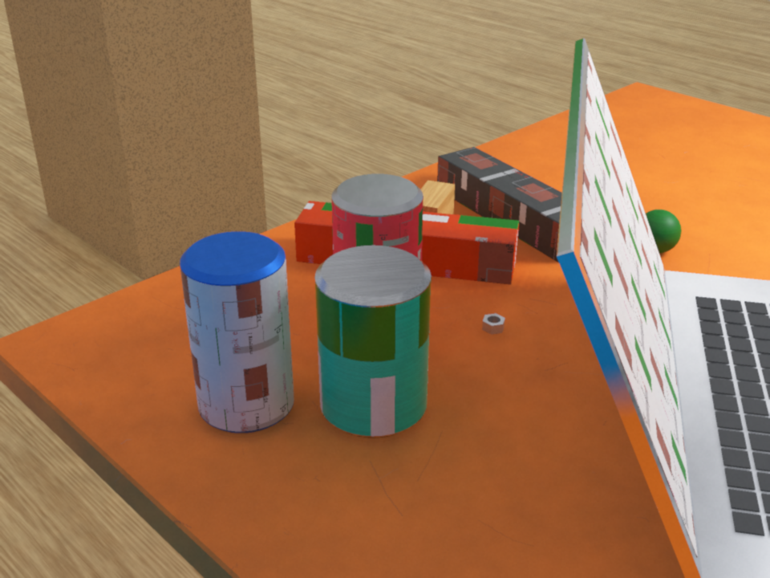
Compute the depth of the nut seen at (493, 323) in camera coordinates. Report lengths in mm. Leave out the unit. 719
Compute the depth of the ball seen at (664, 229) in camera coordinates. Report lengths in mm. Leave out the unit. 810
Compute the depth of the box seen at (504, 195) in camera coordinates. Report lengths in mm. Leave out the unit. 857
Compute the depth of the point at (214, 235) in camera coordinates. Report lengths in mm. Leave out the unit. 600
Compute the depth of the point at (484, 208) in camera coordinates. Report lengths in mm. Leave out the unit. 891
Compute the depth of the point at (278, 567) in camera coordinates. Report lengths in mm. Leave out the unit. 518
